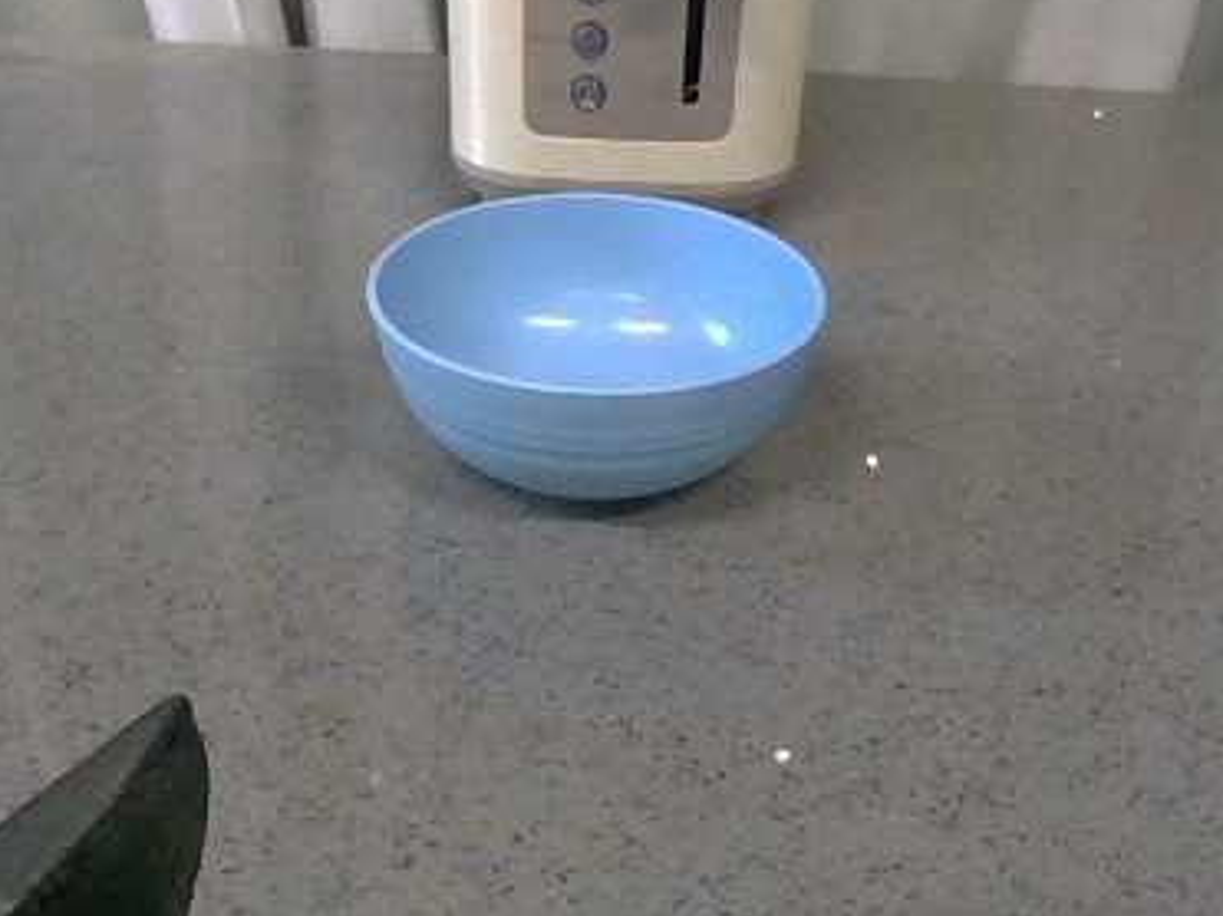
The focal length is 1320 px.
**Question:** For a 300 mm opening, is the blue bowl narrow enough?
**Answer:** Yes

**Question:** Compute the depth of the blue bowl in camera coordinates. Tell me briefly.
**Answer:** Measured from the camera, the blue bowl is 456 mm away.

